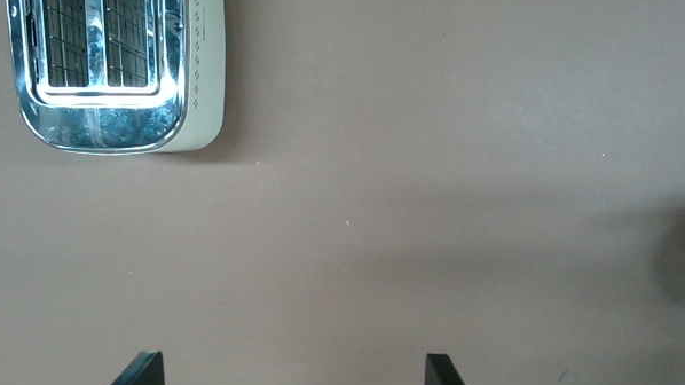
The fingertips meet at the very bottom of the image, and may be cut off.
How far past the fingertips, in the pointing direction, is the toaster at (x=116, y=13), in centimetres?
Ignoring sideways offset, the toaster at (x=116, y=13) is ahead of the fingertips along the gripper's pointing direction by 26 centimetres.
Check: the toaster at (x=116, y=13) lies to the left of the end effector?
Yes
